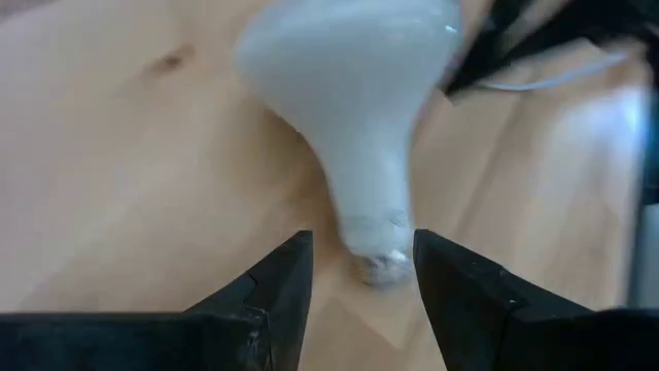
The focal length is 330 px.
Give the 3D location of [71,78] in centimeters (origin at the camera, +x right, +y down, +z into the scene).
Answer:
(-11.4, -4.8, 14.5)

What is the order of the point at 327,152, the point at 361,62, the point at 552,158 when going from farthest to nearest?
the point at 552,158, the point at 327,152, the point at 361,62

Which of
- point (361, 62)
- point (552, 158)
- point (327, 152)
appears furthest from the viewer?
point (552, 158)

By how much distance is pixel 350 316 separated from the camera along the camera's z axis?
167 mm

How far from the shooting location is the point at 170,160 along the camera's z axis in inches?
6.00

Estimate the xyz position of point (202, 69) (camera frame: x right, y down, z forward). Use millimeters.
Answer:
(-67, -62, 172)

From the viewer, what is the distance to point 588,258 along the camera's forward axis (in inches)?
10.43

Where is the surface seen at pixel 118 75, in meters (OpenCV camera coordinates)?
(-0.099, -0.053, 0.154)

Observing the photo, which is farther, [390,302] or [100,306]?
[390,302]

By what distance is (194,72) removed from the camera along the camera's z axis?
0.559ft

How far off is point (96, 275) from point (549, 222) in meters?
0.291

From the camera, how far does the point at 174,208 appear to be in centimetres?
14.7

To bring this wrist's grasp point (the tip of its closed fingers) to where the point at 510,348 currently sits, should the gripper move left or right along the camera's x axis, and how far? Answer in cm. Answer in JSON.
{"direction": "right", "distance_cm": 2.2}

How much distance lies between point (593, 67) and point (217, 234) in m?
0.440

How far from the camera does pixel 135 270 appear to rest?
134 millimetres

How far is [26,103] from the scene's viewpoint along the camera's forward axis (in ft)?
0.442

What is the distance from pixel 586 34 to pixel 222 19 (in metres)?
0.181

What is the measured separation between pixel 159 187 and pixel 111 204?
19 millimetres

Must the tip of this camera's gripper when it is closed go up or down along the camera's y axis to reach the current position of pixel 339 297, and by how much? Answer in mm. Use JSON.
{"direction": "down", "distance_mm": 35}

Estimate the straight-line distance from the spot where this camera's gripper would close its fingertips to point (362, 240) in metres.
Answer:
0.039

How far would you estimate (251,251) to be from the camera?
156mm

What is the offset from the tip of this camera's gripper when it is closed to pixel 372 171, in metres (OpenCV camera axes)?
(0.007, -0.026, 0.030)

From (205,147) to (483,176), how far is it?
189mm

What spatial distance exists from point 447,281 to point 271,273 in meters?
0.043

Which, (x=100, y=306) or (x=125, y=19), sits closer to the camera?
(x=100, y=306)

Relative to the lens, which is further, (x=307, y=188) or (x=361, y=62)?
(x=307, y=188)

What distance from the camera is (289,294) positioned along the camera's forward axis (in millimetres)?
77
